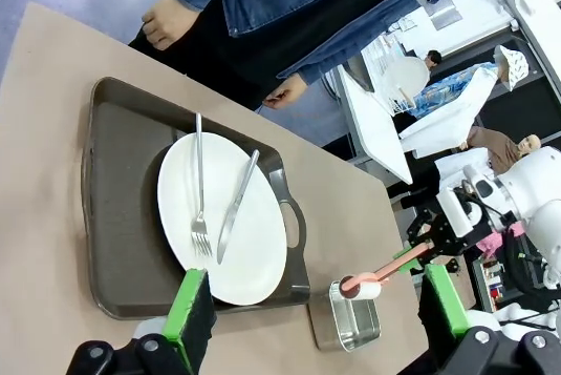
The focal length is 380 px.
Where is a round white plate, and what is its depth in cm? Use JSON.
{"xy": [247, 274], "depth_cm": 52.4}
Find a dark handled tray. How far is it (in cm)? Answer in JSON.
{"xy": [136, 272], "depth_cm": 38.4}
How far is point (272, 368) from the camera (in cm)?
50.4
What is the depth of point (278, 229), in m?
0.619
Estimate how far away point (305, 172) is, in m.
0.835
